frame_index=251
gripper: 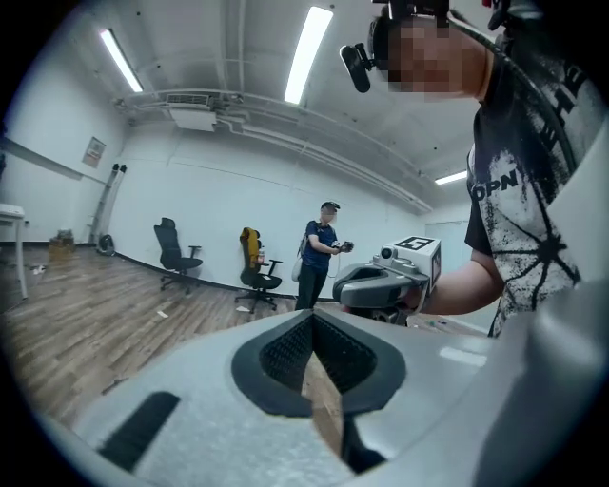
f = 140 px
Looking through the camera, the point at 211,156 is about 228 centimetres away.
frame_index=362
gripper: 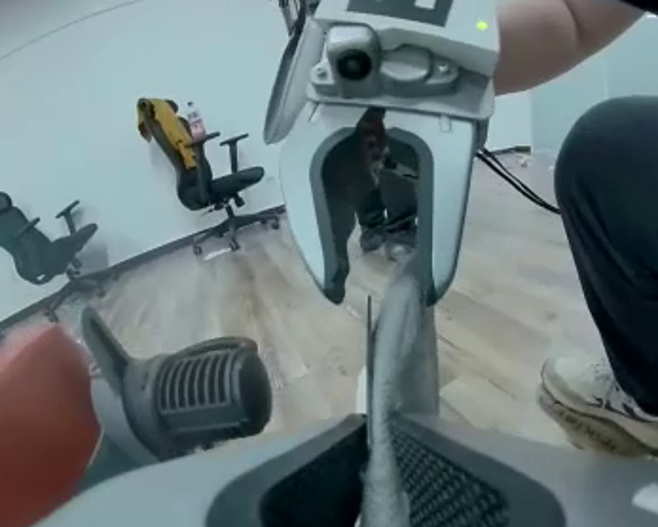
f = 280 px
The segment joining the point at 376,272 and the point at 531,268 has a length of 58 centimetres.
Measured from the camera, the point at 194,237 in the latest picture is 244 centimetres away.
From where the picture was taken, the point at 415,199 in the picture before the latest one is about 302 centimetres away.
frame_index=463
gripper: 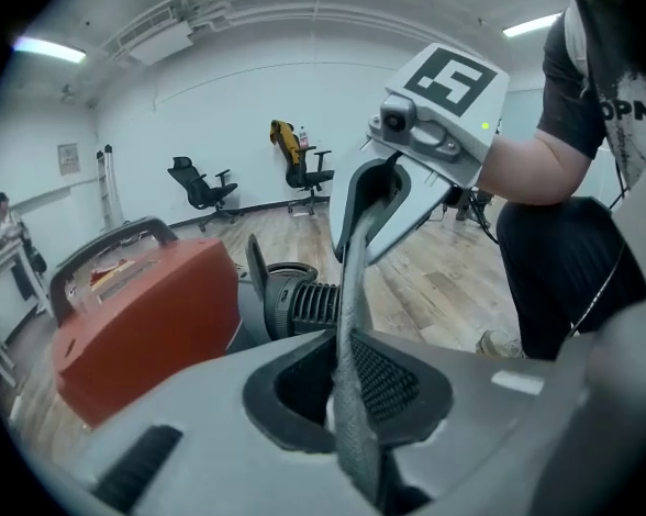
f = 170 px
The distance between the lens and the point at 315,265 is 93 centimetres.
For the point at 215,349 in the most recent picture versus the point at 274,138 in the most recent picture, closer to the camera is the point at 215,349 in the most recent picture.
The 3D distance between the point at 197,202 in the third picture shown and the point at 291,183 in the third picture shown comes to 130 centimetres.
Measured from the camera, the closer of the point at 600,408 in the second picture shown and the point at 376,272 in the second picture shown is the point at 600,408 in the second picture shown.
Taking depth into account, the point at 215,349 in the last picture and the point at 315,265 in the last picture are 83 centimetres apart.
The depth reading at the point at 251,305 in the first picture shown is 204 centimetres.
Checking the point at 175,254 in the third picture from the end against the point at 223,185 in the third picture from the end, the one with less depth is the point at 175,254 in the third picture from the end.
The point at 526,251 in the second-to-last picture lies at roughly 95 centimetres from the camera.
